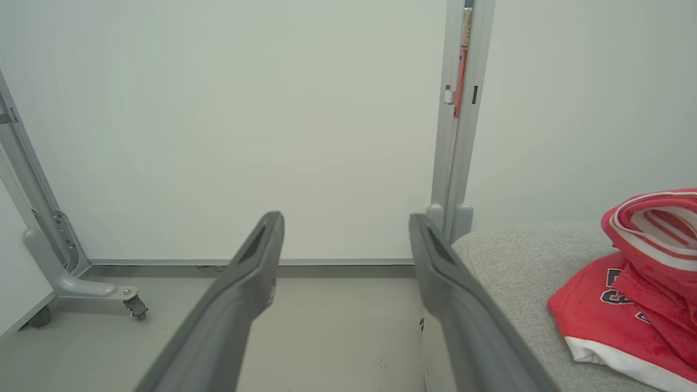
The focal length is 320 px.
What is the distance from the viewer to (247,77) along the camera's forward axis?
0.626 meters

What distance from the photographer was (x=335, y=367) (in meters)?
0.620

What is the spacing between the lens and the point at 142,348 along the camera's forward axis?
670 millimetres

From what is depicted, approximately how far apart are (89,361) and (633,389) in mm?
905

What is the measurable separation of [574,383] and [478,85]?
53.3 cm

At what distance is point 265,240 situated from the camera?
93 mm

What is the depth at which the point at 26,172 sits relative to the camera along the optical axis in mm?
681

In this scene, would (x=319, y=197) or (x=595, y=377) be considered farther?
(x=319, y=197)

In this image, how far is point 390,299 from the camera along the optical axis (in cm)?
77.9

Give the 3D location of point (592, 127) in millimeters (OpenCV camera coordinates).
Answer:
(502, -139, 652)

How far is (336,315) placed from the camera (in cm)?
73.6

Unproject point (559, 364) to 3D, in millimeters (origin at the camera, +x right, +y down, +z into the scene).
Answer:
(175, 139, 260)

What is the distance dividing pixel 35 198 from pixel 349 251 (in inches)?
30.74

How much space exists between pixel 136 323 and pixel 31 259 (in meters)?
0.276

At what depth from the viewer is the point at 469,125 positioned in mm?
661

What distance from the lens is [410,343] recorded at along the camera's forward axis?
664 mm

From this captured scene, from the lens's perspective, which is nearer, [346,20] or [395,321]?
[346,20]

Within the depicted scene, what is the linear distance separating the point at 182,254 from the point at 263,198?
0.296m

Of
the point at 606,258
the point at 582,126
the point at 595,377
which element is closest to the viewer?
the point at 595,377

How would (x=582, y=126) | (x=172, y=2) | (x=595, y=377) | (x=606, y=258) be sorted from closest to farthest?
(x=595, y=377)
(x=606, y=258)
(x=172, y=2)
(x=582, y=126)

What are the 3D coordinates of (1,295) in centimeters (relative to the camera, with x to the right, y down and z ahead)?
(-72.9, 20.9, 59.5)

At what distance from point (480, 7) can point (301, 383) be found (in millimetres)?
775
